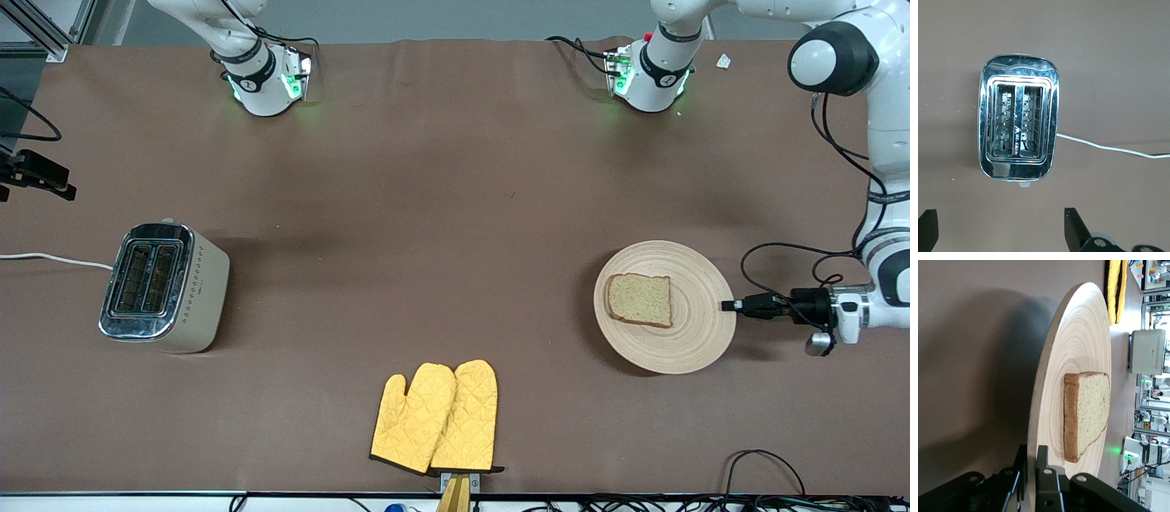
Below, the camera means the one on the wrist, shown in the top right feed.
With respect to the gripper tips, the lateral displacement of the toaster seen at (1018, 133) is 0.020 metres to the right.
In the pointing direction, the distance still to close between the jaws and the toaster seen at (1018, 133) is 0.262 metres.
